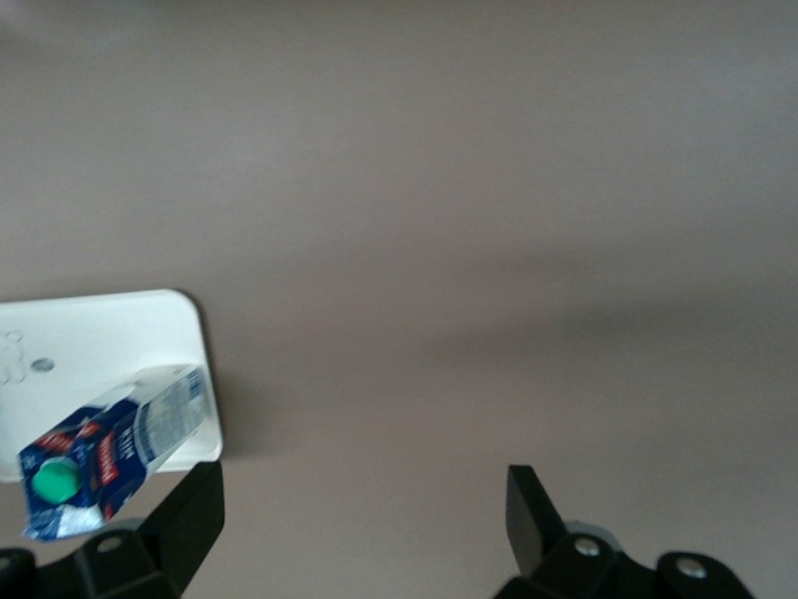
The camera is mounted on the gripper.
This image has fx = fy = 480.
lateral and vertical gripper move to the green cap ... Left: 10.0 inches, down: 4.0 inches.
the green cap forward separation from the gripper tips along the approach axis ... 7.8 inches.
